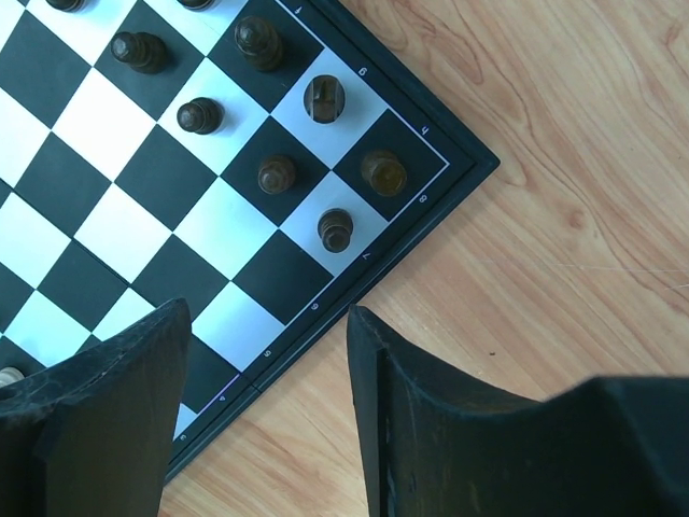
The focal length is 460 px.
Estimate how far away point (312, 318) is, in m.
0.226
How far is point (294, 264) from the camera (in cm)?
21.8
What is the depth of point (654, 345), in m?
0.235
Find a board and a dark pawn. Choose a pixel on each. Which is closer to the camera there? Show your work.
Board: at (40, 212), depth ≈ 22.1 cm
Dark pawn: at (259, 42), depth ≈ 15.6 cm
Compare the depths: 15.6 < 22.1
Closer to the camera: dark pawn
